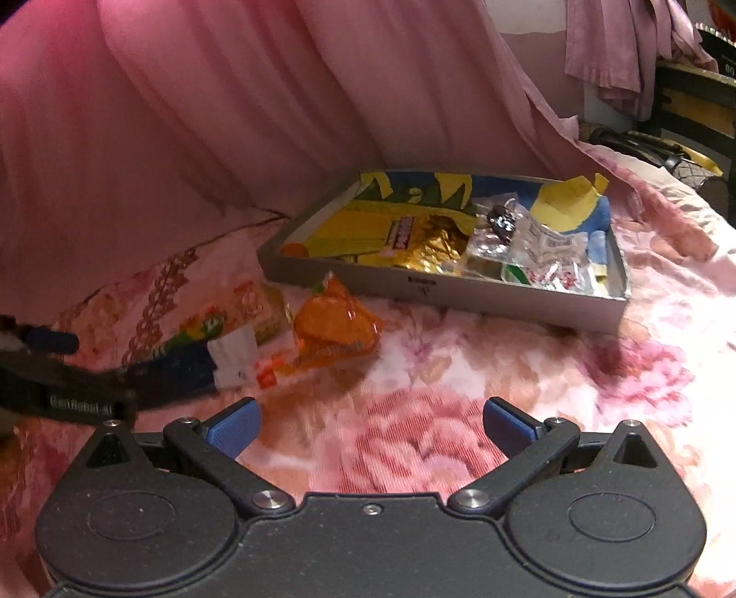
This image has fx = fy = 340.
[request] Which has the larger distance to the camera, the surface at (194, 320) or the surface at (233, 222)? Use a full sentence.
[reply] Comparing how far the surface at (194, 320) and the surface at (233, 222) are from the camera, the farther is the surface at (233, 222).
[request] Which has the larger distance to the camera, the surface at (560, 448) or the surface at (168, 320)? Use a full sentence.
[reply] Comparing how far the surface at (560, 448) and the surface at (168, 320) are from the camera, the farther is the surface at (168, 320).
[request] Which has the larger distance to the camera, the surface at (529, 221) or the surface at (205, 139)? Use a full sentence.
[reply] Comparing how far the surface at (529, 221) and the surface at (205, 139) are from the camera, the farther is the surface at (205, 139).
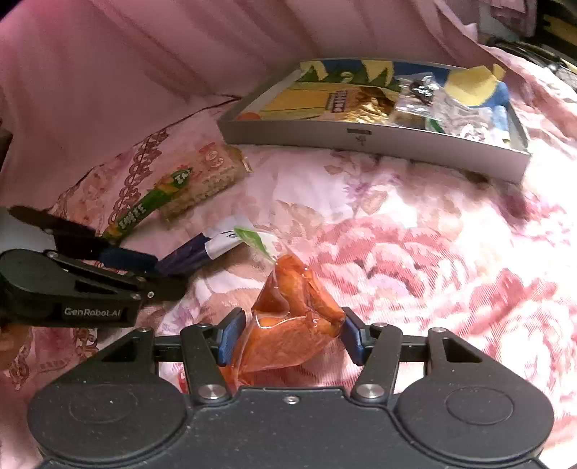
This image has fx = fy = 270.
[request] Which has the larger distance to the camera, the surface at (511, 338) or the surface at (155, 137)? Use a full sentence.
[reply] Comparing how far the surface at (511, 338) and the surface at (155, 137) are from the camera, the farther is the surface at (155, 137).
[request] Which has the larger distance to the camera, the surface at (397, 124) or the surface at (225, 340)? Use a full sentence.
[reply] Comparing how far the surface at (397, 124) and the surface at (225, 340) are from the camera, the farther is the surface at (397, 124).
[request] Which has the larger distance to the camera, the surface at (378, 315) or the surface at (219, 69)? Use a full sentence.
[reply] Comparing how far the surface at (378, 315) and the surface at (219, 69) are from the camera, the farther is the surface at (219, 69).
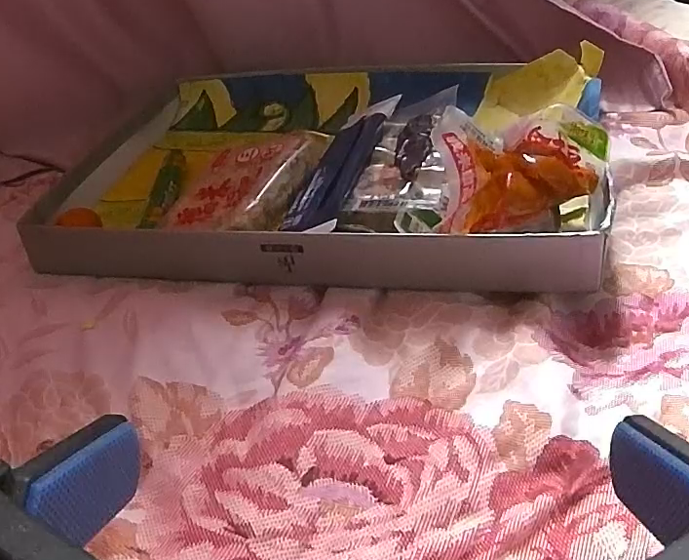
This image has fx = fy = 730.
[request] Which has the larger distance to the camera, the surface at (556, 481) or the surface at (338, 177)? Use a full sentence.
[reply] Comparing how far the surface at (556, 481) and the surface at (338, 177) are from the camera, the farther is the surface at (338, 177).
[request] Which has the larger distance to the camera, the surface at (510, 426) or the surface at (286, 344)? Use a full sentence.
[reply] Comparing how far the surface at (510, 426) and the surface at (286, 344) are from the camera, the farther is the surface at (286, 344).
